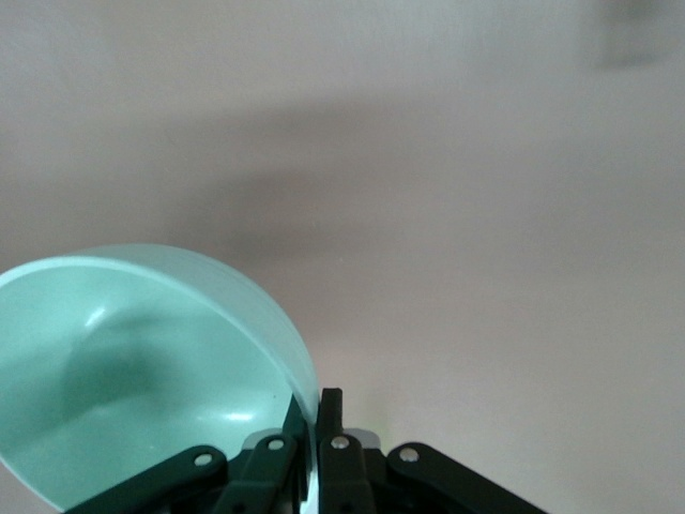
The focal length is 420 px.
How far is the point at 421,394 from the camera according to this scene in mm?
516

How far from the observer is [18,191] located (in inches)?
16.71

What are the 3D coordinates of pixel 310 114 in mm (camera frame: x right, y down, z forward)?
(-31, -130, 373)

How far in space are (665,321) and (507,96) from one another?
0.31m

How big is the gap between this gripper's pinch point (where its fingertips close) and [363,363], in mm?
344

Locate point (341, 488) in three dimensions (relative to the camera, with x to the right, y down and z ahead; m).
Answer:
(-0.001, 0.051, 0.090)

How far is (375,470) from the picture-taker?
0.11 metres

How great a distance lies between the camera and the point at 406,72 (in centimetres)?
35.3

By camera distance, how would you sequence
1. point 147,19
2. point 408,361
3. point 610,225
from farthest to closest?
point 408,361 → point 610,225 → point 147,19

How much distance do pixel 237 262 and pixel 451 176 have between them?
238 mm

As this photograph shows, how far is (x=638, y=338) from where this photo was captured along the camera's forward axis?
1.517 feet

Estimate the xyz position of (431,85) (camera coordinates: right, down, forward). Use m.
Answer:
(0.075, -0.150, 0.356)

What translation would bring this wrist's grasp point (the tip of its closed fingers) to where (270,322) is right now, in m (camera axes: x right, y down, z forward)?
(-0.014, -0.038, -0.026)

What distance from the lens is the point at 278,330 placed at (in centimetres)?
13.9

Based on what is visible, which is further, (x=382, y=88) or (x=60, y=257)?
(x=382, y=88)

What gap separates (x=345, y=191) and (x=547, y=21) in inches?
8.58

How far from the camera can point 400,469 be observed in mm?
104

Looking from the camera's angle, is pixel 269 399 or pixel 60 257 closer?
pixel 60 257

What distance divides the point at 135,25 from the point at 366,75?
0.20 metres

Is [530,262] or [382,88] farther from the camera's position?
[530,262]

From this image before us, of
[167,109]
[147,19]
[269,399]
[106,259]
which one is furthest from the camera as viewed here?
[167,109]

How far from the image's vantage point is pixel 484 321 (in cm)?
46.4

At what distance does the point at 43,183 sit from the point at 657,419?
0.76m

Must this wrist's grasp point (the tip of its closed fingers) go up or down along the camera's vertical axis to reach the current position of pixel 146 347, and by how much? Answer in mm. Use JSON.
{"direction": "up", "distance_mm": 21}

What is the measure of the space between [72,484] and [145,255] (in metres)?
0.10

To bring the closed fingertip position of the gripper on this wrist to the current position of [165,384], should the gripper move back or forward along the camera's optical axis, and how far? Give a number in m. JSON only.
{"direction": "forward", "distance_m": 0.025}

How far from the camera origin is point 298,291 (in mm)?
458
